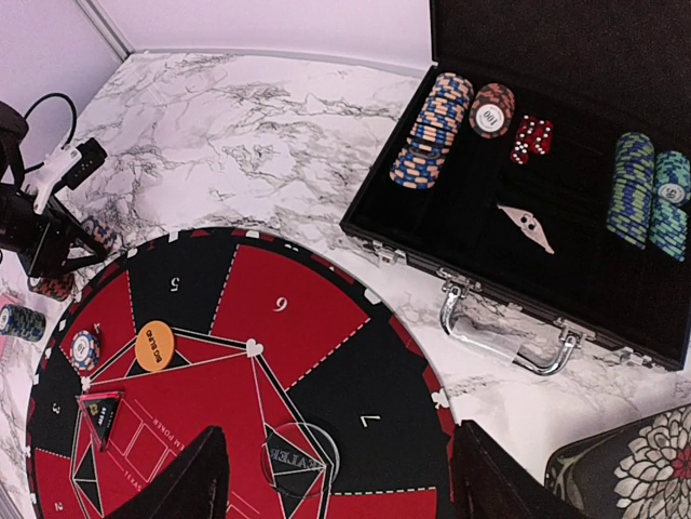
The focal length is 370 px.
### If you stretched a string from the surface at (259, 416) straight to the surface at (205, 89), how long would it be? [cm]
42.3 cm

### Tell which is farther away: the surface at (347, 180) or the surface at (205, 89).
the surface at (205, 89)

### The surface at (159, 72) vs the surface at (197, 108): how much deeper into the scene is the first? [cm]
7.2 cm

### Say the depth of the surface at (259, 416). [cm]
27.5 cm

### Give the depth of the surface at (601, 77) relative to the camera. [cm]
24.7 cm

### please estimate depth for the surface at (380, 465)
[cm]
24.1 cm

### dist the surface at (197, 108) to the surface at (380, 465)? [cm]
45.9 cm

### Next, the distance between the surface at (347, 180) and the surface at (601, 77). [cm]
26.2 cm

